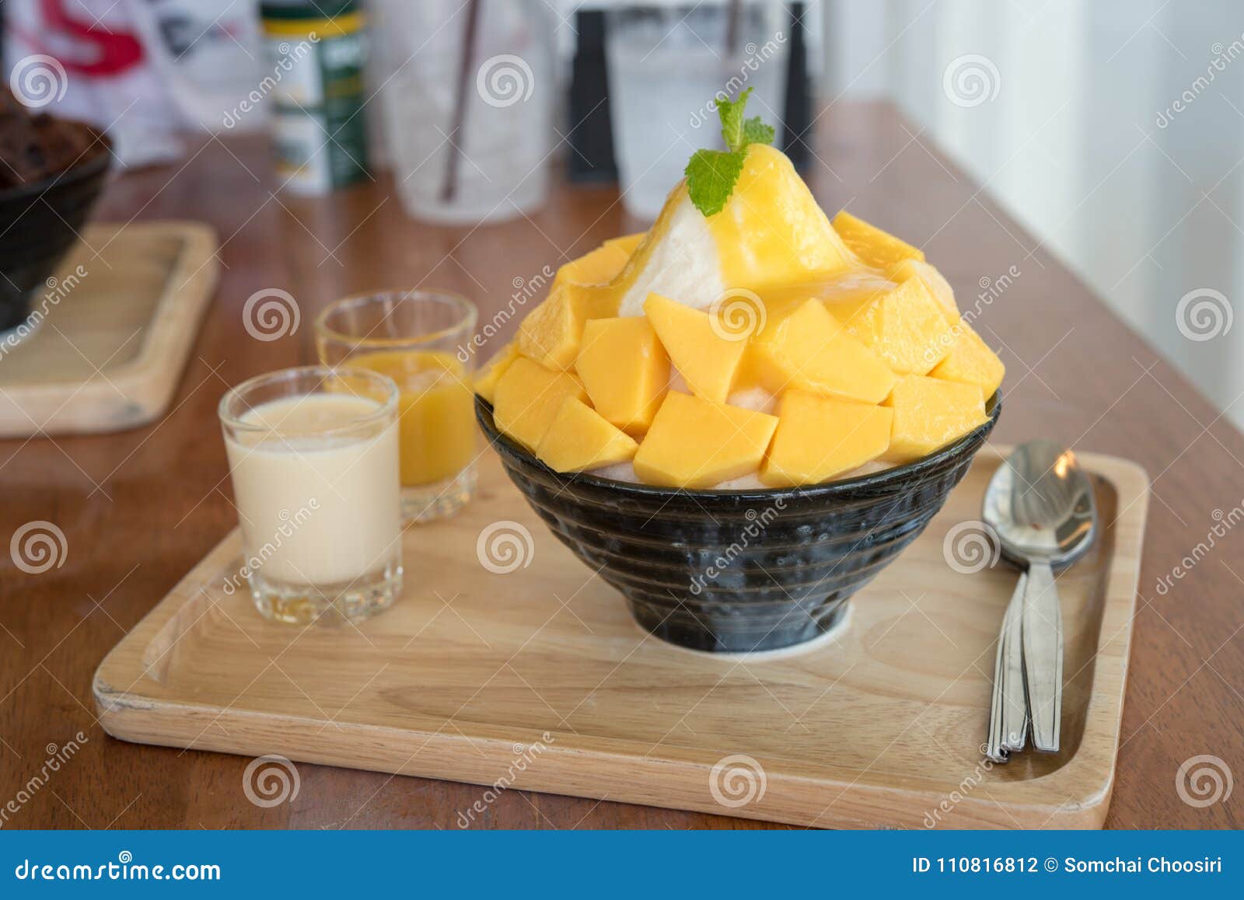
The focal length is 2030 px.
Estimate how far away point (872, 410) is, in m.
0.55
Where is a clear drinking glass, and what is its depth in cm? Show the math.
Position in the image: (316, 490)
Edges: (304, 368), (329, 612)
Apparent size = sqrt((329 - 304)^2 + (612 - 368)^2) = 245 px
True size ≈ 7.7 cm
Distance = focal length * true size / apparent size = 2030 * 7.7 / 245 = 63.8 cm
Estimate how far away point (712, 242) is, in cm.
56.9
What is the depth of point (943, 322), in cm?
56.1
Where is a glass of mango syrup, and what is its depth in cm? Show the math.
Position in the image: (422, 385)
Edges: (382, 292), (459, 508)
Apparent size = sqrt((459 - 382)^2 + (508 - 292)^2) = 229 px
True size ≈ 8.1 cm
Distance = focal length * true size / apparent size = 2030 * 8.1 / 229 = 71.8 cm
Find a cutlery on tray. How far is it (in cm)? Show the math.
Position in the image: (1034, 612)
Edges: (1022, 748), (1046, 441)
Apparent size = sqrt((1046 - 1022)^2 + (748 - 441)^2) = 308 px
True size ≈ 9.9 cm
Distance = focal length * true size / apparent size = 2030 * 9.9 / 308 = 65.2 cm
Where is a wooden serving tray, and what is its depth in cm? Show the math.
Position in the image: (640, 686)
Edges: (95, 679), (1117, 686)
Apparent size = sqrt((1117 - 95)^2 + (686 - 679)^2) = 1022 px
True size ≈ 29.9 cm
Distance = focal length * true size / apparent size = 2030 * 29.9 / 1022 = 59.4 cm
